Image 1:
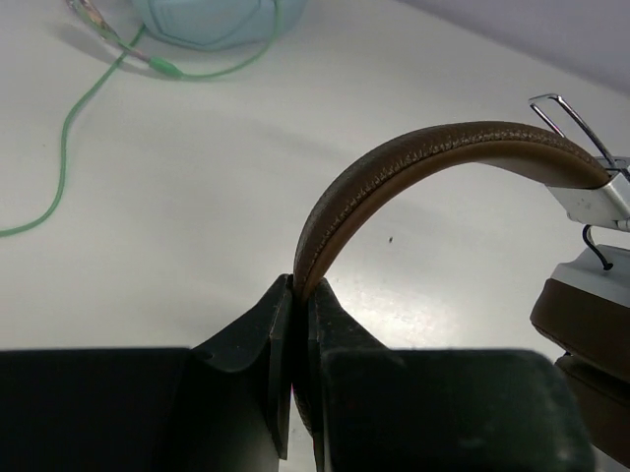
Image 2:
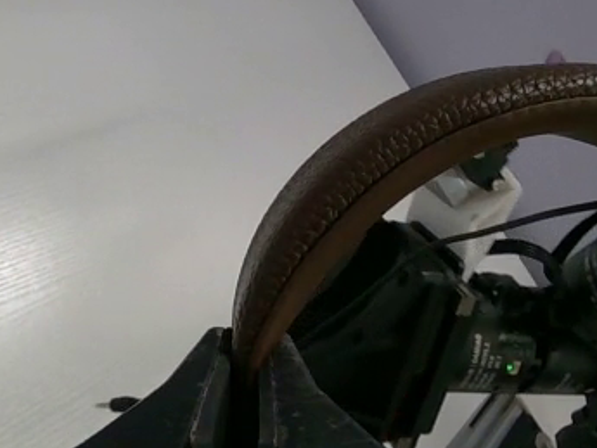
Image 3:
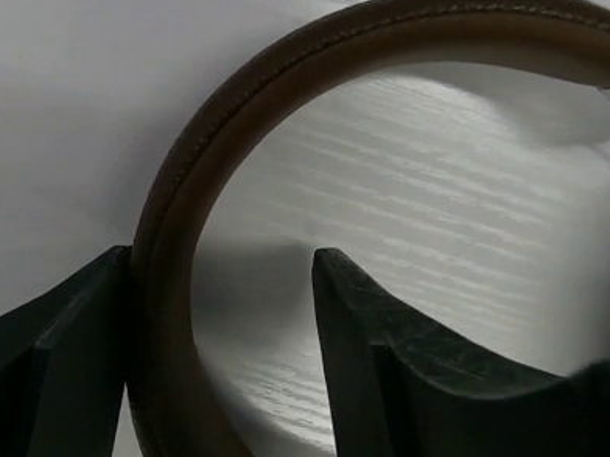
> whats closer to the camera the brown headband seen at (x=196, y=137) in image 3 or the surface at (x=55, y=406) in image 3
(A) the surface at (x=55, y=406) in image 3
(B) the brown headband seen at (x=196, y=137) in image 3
A
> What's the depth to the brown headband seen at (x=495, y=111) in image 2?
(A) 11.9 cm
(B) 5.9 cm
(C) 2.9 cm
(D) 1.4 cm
A
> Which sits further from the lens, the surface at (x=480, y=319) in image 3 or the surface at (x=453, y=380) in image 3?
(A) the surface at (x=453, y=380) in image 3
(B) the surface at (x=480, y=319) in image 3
B
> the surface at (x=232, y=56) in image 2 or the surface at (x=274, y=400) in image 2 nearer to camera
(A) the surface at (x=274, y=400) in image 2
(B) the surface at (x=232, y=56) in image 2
A
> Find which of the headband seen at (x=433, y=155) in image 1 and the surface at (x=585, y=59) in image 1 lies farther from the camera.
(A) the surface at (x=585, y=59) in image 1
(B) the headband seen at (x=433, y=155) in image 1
A
